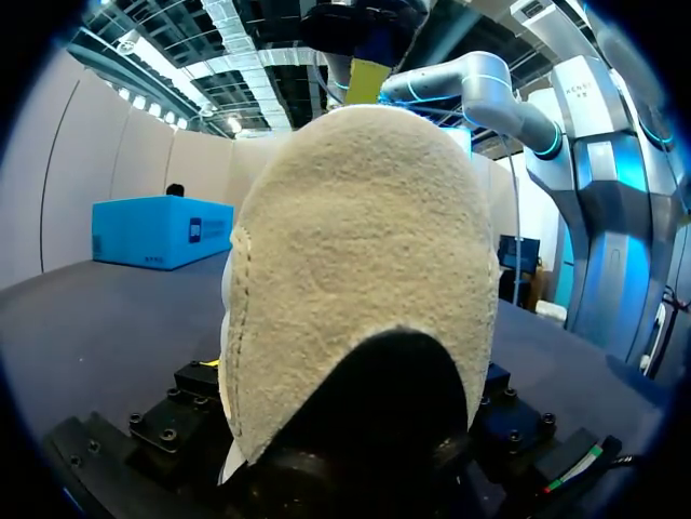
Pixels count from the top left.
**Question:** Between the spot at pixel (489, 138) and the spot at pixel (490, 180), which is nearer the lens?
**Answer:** the spot at pixel (490, 180)

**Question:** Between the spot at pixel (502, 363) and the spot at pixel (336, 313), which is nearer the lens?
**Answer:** the spot at pixel (336, 313)

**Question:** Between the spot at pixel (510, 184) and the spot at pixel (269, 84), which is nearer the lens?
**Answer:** the spot at pixel (510, 184)

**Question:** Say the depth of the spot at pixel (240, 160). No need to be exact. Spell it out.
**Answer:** two hundred thirty-two centimetres

